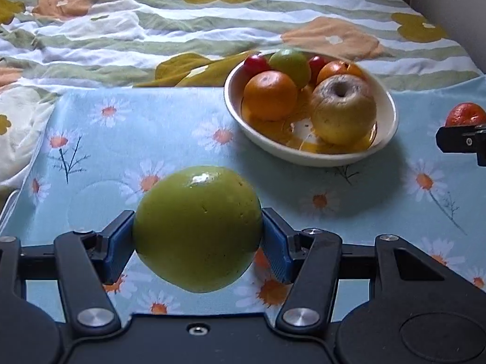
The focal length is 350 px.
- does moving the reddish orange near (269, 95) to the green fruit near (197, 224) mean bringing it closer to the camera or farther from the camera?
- Closer.
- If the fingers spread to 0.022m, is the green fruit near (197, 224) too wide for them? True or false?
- True.
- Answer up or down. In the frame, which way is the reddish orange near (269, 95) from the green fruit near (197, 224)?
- Up.
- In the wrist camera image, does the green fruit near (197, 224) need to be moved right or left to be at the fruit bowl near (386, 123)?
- Right.
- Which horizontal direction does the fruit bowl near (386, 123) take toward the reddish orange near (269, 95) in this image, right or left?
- Left.
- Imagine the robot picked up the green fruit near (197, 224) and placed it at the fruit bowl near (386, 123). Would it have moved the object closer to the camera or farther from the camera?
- Farther.
